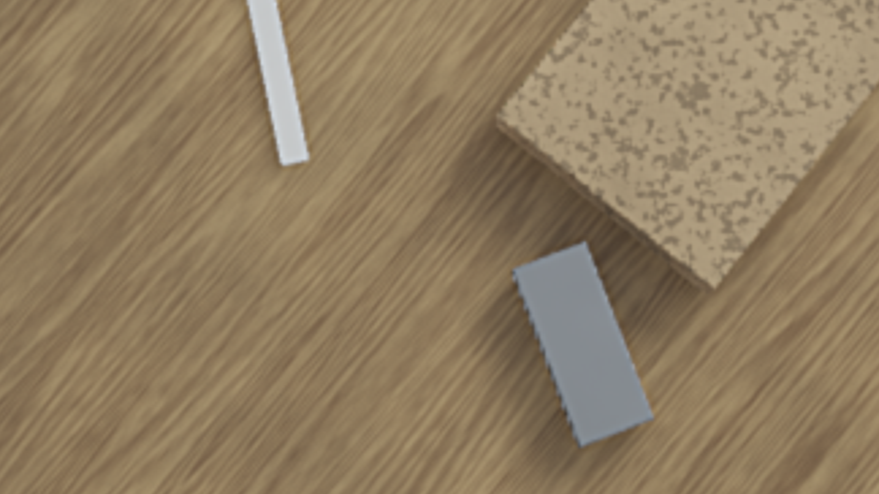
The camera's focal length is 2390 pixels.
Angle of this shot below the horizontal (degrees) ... 84°
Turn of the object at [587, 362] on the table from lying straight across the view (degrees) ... 69°
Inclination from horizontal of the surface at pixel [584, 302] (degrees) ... 0°
